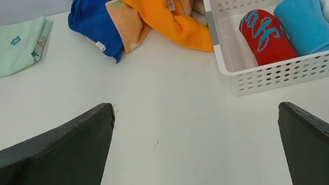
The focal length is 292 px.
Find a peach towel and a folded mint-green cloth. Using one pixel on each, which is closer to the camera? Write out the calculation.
Peach towel: at (128, 24), depth ≈ 58.2 cm
Folded mint-green cloth: at (1, 50), depth ≈ 67.2 cm
Compare the depths: 58.2 < 67.2
Answer: peach towel
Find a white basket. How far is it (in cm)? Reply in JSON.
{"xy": [310, 64], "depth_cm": 45.4}
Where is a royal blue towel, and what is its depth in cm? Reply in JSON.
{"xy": [92, 18], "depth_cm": 61.0}
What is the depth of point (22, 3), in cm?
70.3
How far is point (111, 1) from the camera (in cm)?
59.0
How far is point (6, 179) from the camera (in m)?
0.07
